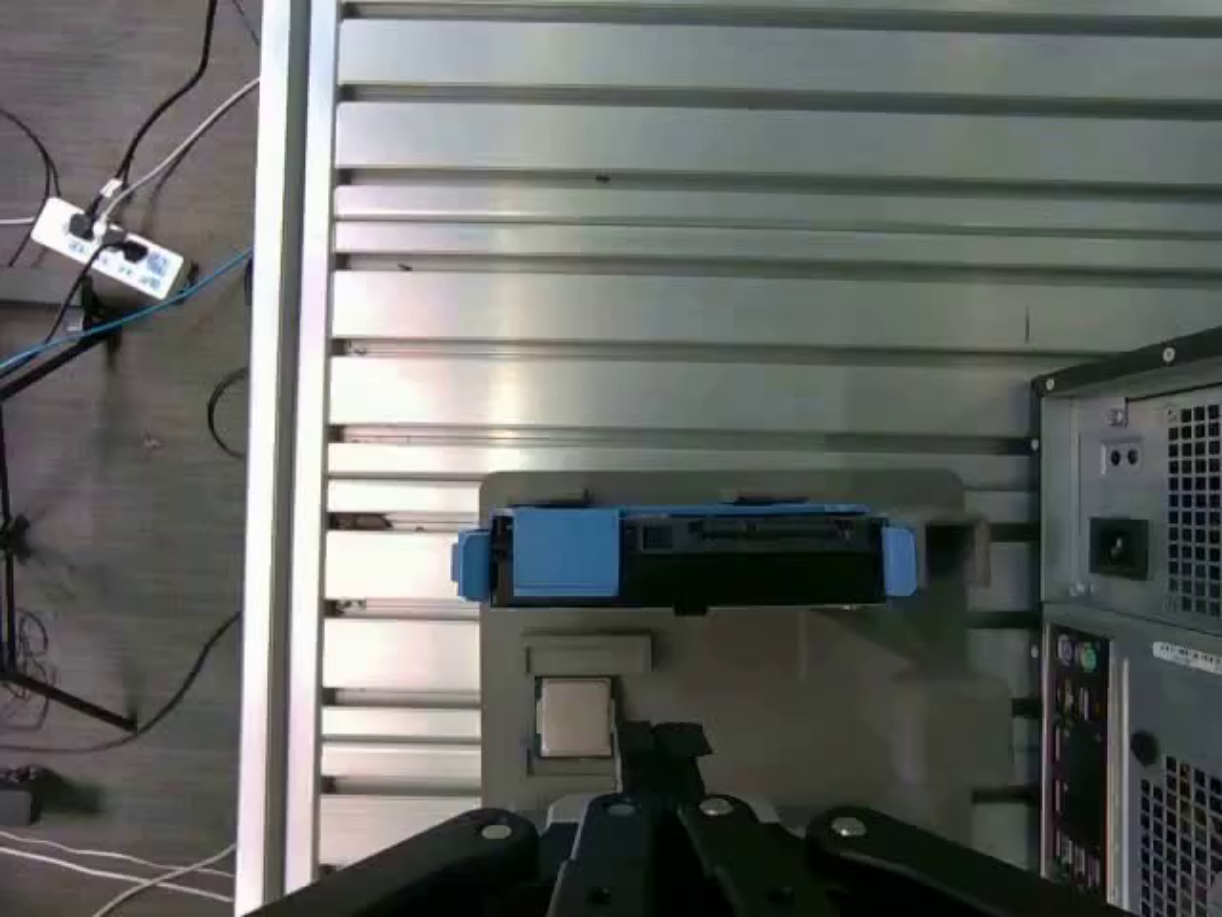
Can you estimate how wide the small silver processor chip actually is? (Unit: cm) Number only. 3.3
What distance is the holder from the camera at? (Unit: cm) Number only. 33.5
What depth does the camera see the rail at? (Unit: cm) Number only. 34.9
